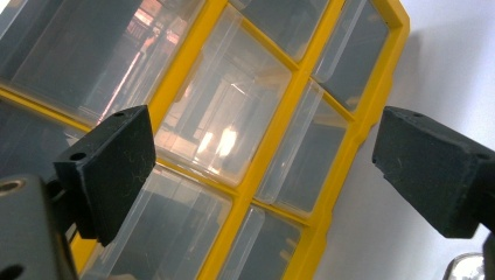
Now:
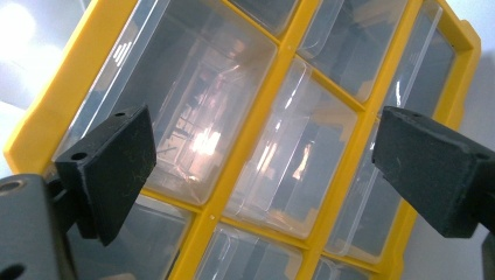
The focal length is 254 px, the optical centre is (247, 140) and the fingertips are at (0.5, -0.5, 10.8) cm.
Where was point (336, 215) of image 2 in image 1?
[267, 166]
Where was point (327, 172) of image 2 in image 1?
[260, 126]
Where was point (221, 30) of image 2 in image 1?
out of view
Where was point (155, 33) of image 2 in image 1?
out of view
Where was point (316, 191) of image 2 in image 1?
[249, 145]
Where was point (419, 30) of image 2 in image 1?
[353, 1]
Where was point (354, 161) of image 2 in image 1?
[286, 116]
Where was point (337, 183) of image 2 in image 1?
[270, 137]
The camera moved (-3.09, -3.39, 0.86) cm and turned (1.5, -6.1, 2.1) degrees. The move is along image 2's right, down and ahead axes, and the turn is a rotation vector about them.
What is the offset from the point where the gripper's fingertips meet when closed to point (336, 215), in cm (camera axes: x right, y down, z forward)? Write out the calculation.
Same point in image 1: (267, 166)
Lens distortion: small
Without the rotation = (267, 166) rotated by (-1.5, 6.1, -2.1) degrees = (296, 172)
Disparity in y = 172 - 215 = -43 px
Pixels from centre = 172 - 140 = 32 px
Depth = (focal length * move down - pixels from centre * move ahead) / disparity = (254 * (-3.39) - 32 * 0.86) / (-43) = (-861.06 - 27.52) / (-43) = -888.58 / (-43) = 20.7 cm
Right of the camera = (x - centre x) * depth / focal length = (336 - 247) * 20.7 / 254 = 7.3 cm
Down from the camera = (y - centre y) * depth / focal length = (215 - 140) * 20.7 / 254 = 6.1 cm
Offset = (right, down, depth) - fingertips = (7.3, 6.1, 20.7) - (0.5, -0.5, 10.8) = (6.8, 6.6, 9.9) cm
Is that point where the fingertips would close? no
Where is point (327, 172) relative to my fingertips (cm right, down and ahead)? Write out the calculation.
Same point in image 1: (260, 126)
Lens distortion: small
Without the rotation = (260, 126) rotated by (-1.5, 6.1, -2.1) degrees = (287, 132)
Disparity in x = 287 - 327 = -40 px
Pixels from centre = 287 - 247 = 40 px
Depth = (focal length * move right - pixels from centre * move ahead) / disparity = (254 * (-3.09) - 40 * 0.86) / (-40) = (-784.86 - 34.4) / (-40) = -819.26 / (-40) = 20.5 cm
Right of the camera = (x - centre x) * depth / focal length = (327 - 247) * 20.5 / 254 = 6.5 cm
Down from the camera = (y - centre y) * depth / focal length = (172 - 140) * 20.5 / 254 = 2.6 cm
Offset = (right, down, depth) - fingertips = (6.5, 2.6, 20.5) - (0.5, -0.5, 10.8) = (6.0, 3.1, 9.7) cm
Is that point where the fingertips would close? no
